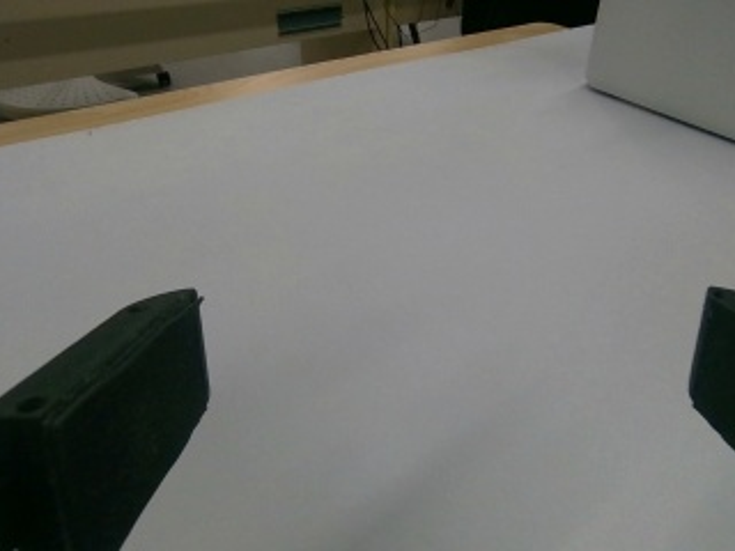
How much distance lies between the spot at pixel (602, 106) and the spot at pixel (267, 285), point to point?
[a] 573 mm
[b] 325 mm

b

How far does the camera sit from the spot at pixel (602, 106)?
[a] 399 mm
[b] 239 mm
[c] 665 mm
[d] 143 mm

a

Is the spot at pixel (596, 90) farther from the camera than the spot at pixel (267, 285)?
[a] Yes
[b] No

a

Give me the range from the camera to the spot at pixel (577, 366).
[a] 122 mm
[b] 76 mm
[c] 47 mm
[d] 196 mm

d

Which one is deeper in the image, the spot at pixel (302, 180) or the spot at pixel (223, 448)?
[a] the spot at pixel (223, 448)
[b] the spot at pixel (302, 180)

b

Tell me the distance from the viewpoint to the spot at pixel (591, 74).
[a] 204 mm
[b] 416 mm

b

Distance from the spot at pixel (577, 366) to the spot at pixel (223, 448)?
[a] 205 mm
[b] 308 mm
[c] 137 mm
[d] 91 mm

c

